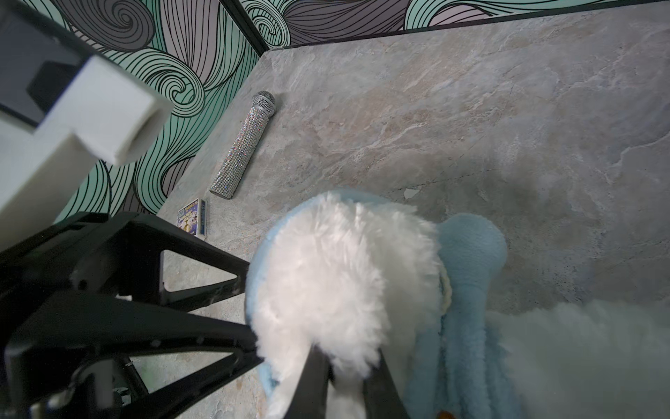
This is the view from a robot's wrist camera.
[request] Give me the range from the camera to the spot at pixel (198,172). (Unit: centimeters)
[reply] 55.6 cm
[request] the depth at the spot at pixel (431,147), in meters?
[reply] 0.333 m
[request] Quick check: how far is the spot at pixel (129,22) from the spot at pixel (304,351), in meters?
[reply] 0.712 m
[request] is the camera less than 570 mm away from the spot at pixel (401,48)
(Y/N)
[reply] Y
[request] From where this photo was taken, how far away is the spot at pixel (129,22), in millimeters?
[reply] 485 mm
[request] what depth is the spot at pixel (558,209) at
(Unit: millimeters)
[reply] 242 mm
